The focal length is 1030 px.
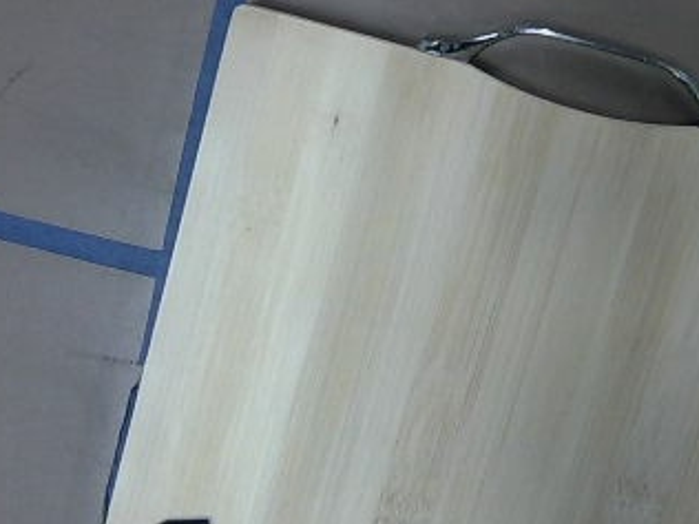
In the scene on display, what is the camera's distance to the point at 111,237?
0.375 metres

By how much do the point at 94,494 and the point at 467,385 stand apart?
0.147m

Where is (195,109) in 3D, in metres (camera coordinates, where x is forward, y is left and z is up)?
(0.361, 0.054, 0.054)

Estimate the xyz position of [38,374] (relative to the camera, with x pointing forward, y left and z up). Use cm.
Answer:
(38.9, 11.2, -4.0)

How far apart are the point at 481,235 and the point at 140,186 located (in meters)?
0.122

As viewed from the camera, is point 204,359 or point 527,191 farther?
point 204,359

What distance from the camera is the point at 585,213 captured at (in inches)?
13.23

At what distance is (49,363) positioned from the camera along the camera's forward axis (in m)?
0.387

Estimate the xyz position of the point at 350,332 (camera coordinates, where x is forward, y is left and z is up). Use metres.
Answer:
(0.354, -0.001, -0.024)

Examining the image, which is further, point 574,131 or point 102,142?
point 102,142

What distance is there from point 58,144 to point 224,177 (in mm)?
65

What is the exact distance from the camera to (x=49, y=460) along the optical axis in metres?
0.395

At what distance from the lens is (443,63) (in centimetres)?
33.4

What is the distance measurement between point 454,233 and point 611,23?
0.291ft

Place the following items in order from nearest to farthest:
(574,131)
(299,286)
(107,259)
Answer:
1. (574,131)
2. (299,286)
3. (107,259)

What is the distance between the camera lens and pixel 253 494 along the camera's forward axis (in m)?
0.369

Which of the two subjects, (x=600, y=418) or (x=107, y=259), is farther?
(x=107, y=259)

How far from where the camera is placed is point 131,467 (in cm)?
37.5

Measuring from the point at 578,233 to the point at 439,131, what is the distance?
58mm

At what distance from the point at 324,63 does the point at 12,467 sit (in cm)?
19.1

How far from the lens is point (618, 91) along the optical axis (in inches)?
13.33

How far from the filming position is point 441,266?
346mm

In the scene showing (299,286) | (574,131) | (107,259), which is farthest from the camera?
(107,259)
